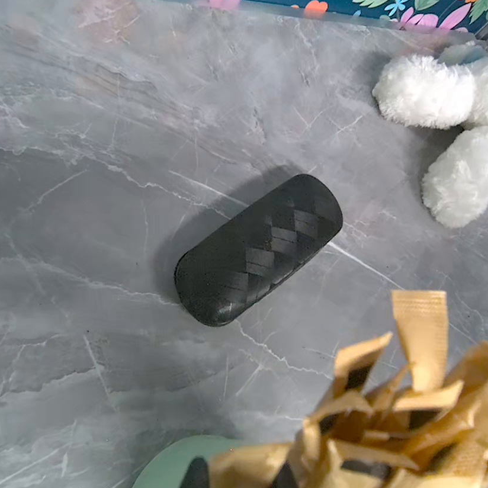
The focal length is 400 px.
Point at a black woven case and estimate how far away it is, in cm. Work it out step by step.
Location: (272, 237)
Opposite edges: (232, 217), (282, 282)
Size in pixels = √((282 − 232)² + (282 − 217)²) = 82 px
True size ≈ 5.8 cm
Distance from the camera = focal length × true size / size in pixels = 400 × 5.8 / 82 = 28.3 cm
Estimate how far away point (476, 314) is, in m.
0.416
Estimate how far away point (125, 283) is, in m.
0.284
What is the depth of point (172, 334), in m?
0.285
